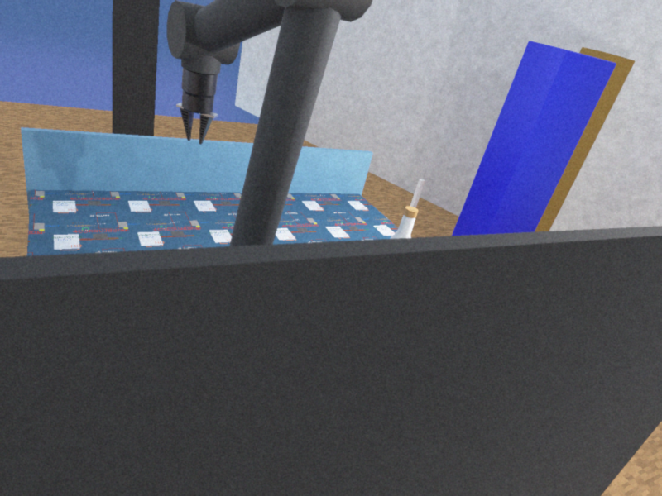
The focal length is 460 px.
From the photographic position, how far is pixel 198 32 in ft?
2.975

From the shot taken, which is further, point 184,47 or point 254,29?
point 184,47

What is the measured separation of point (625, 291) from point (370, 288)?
383 millimetres

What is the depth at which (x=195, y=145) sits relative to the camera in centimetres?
152.4

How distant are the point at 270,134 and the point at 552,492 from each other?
849mm

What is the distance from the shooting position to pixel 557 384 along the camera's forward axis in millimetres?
606

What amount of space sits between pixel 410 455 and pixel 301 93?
0.530m

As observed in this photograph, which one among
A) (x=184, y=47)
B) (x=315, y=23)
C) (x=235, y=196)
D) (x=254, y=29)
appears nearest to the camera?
(x=315, y=23)

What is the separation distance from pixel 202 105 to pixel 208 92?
0.107 feet

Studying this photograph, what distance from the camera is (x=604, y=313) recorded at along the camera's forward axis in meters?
0.554

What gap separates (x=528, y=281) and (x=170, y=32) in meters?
0.884

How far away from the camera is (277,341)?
321 millimetres

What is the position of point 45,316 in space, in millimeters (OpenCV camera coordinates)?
(-144, 34, 234)

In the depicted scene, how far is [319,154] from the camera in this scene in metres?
1.755

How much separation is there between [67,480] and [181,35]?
0.853 meters

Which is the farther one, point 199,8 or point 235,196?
point 235,196

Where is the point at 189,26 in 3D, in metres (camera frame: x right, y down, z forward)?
(-0.275, -0.433, 0.903)

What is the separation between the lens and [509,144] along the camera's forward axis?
239.9 cm

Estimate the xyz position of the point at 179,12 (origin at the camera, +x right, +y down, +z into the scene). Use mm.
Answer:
(-300, -465, 915)

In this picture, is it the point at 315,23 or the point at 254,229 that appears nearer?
the point at 315,23

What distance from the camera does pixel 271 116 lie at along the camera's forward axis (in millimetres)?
745

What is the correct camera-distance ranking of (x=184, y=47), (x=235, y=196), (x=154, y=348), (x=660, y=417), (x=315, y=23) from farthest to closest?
1. (x=235, y=196)
2. (x=660, y=417)
3. (x=184, y=47)
4. (x=315, y=23)
5. (x=154, y=348)

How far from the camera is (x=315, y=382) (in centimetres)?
36.5
